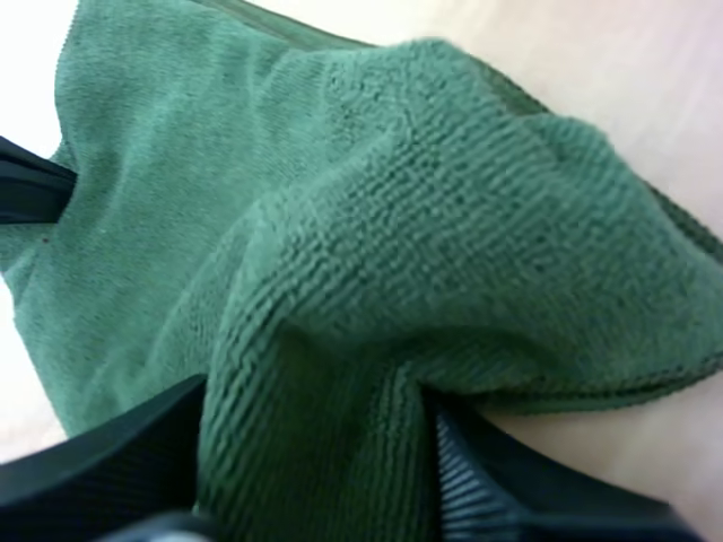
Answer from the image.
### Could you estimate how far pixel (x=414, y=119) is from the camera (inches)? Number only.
4

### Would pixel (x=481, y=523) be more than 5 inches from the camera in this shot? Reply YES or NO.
NO

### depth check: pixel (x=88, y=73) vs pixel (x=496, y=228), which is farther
pixel (x=88, y=73)

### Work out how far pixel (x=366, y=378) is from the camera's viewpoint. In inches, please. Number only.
4

